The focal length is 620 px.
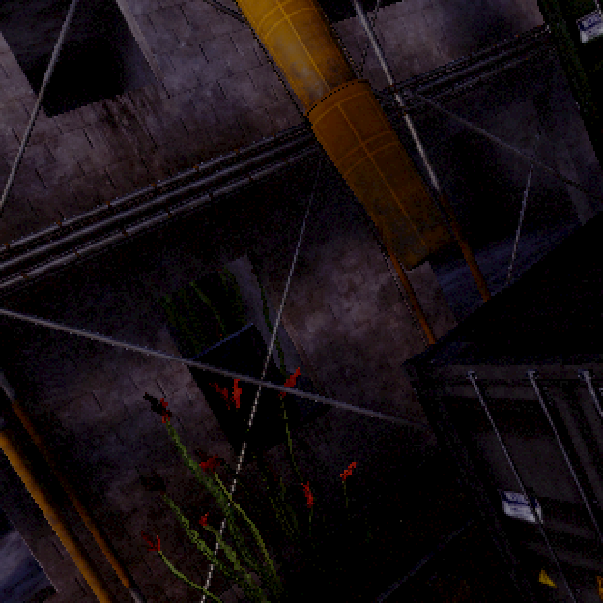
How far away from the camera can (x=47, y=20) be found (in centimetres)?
1098

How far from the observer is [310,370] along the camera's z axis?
7.35 metres

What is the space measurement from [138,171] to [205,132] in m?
0.82

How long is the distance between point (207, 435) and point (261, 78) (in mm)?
3937

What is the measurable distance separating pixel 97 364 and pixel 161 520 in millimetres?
1709

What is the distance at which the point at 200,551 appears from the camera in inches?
267

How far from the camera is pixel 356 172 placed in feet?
12.5

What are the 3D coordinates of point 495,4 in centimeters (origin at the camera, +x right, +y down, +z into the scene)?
(269, -411, 804)

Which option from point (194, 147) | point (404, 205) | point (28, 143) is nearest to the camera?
point (404, 205)

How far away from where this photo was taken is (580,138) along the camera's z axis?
28.1ft

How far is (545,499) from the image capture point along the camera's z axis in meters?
3.64

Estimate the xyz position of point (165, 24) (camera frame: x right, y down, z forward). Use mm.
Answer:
(-1370, -2905, 6649)

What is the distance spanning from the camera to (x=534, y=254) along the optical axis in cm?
1307

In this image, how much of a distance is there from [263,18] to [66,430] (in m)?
4.35

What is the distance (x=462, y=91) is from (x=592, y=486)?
5744 millimetres

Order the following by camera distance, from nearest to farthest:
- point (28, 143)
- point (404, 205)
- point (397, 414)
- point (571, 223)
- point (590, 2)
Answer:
point (404, 205)
point (590, 2)
point (28, 143)
point (397, 414)
point (571, 223)

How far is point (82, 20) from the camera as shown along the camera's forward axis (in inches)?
454

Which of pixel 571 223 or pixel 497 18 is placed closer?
pixel 497 18

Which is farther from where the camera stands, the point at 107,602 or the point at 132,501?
the point at 132,501

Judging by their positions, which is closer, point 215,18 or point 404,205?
point 404,205

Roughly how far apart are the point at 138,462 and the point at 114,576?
1085 mm

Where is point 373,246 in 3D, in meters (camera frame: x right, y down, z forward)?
(0.91, -0.68, 7.44)

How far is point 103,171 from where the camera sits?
6.47 meters
